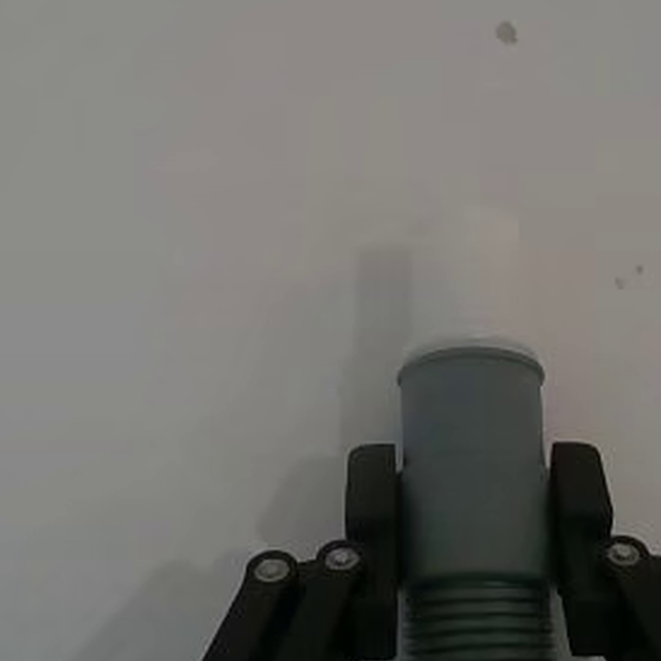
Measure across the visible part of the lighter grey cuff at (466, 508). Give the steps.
Actual size ≈ 2.2 cm
Edge pixels: (404, 510), (546, 506)
Size in pixels = √((546 - 404)² + (510 - 506)²) = 142 px
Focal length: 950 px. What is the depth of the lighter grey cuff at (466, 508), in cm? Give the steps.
Depth = focal length × actual size / size in pixels = 950 × 2.2 / 142 = 14.7 cm
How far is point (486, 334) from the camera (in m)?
0.158
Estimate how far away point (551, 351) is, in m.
0.178
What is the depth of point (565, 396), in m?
0.175
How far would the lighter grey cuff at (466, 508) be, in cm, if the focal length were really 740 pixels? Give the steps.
Depth = focal length × actual size / size in pixels = 740 × 2.2 / 142 = 11.5 cm
